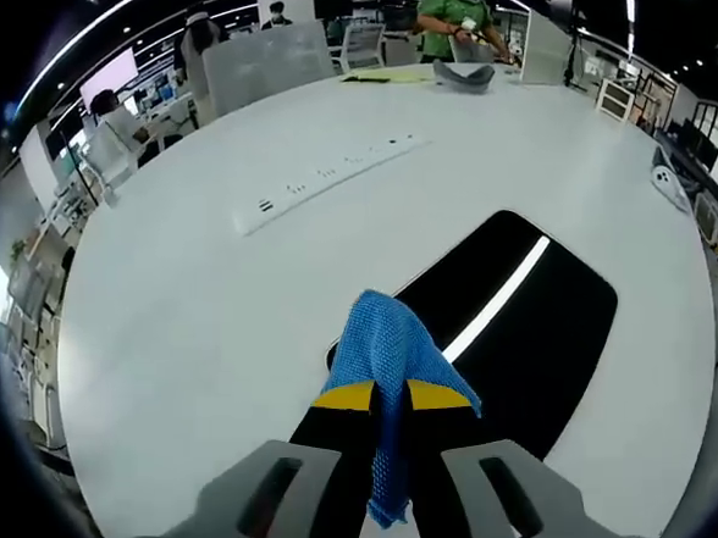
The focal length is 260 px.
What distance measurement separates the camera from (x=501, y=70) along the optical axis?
0.865 m

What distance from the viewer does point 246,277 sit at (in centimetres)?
22.1

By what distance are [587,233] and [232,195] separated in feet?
1.455

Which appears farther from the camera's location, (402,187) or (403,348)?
(402,187)

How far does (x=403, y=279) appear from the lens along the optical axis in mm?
198

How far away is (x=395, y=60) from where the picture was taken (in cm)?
327.4

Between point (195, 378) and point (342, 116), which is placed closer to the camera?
point (195, 378)

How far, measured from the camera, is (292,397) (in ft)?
0.509

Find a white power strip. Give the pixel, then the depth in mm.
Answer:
(326, 171), 306 mm

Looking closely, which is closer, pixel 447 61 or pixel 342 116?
pixel 342 116

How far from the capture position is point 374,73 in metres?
0.653

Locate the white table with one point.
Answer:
(222, 298)

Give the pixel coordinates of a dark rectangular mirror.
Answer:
(529,334)

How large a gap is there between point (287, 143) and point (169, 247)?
0.805 feet

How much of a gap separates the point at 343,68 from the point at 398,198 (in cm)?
241.3

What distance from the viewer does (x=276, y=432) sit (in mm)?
141

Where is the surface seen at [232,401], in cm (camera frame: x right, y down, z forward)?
(-9.5, 9.6, 15.5)

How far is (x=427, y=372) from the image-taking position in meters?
0.116

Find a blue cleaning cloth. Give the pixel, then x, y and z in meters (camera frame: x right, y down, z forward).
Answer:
(387,347), at (0.013, 0.036, 0.115)

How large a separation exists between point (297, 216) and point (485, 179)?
8.71 inches

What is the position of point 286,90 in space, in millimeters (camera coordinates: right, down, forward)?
(-248, -569, 664)
